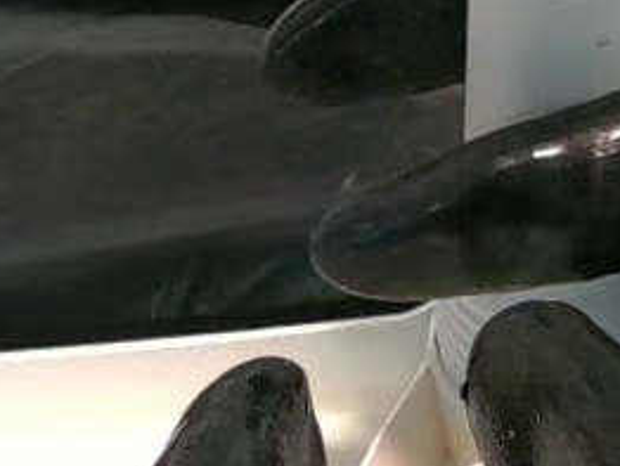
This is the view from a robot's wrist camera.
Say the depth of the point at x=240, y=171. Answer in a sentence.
From where the picture was taken, the point at x=240, y=171 is about 30.7 cm away.
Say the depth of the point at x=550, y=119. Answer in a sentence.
From where the picture was taken, the point at x=550, y=119 is about 13.0 cm away.
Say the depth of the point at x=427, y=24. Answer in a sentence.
From where the picture was taken, the point at x=427, y=24 is about 18.7 cm away.
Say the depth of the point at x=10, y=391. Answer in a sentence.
From where the picture was taken, the point at x=10, y=391 is about 23.5 cm away.
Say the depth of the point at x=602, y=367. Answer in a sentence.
From where the picture was taken, the point at x=602, y=367 is about 8.2 cm away.
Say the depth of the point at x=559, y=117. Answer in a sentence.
From where the picture was taken, the point at x=559, y=117 is about 12.9 cm away.
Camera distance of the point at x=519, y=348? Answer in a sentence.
Along the camera's viewing axis, the point at x=519, y=348 is 9.4 cm out.
